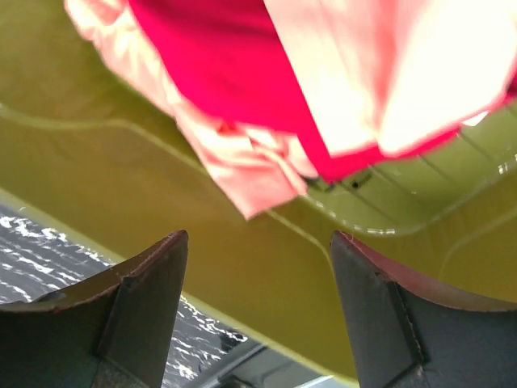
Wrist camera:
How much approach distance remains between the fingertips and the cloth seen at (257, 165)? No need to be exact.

11 cm

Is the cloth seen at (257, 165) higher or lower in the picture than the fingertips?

higher

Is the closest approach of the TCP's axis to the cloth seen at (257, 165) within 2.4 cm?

no

